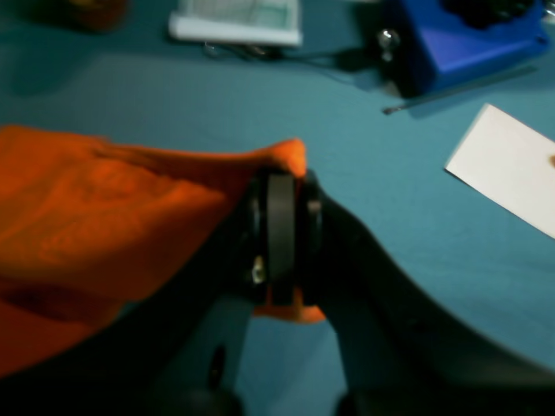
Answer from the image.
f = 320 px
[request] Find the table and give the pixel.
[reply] (412, 231)
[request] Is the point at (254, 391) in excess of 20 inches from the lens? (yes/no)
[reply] no
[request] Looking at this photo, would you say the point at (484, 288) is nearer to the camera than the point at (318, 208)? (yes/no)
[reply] no
